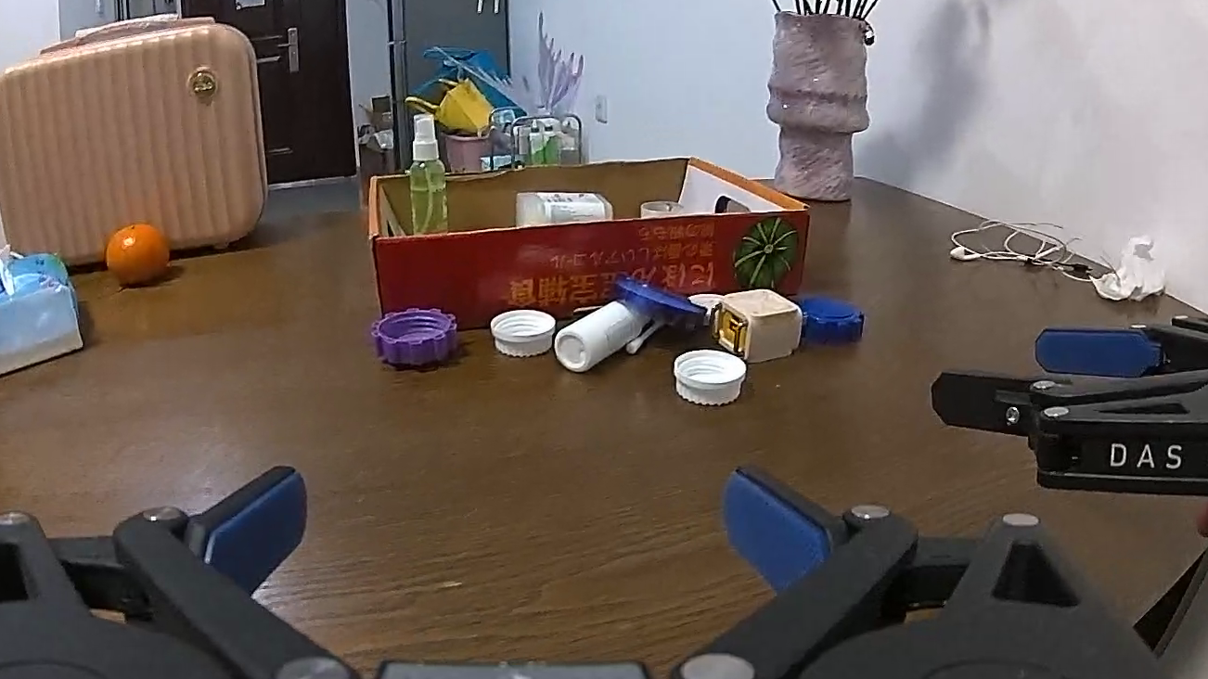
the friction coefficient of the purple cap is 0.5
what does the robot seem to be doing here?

it looks like it's sorting or tidying the small items on the table, maybe into the box.

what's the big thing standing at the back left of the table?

a pink ribbed suitcase

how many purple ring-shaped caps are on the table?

there's one purple cap.

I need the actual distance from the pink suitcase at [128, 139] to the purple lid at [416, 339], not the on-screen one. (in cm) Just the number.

42.3

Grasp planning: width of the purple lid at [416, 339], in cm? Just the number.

5.2

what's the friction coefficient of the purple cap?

the purple cap's friction coefficient is 0.5.

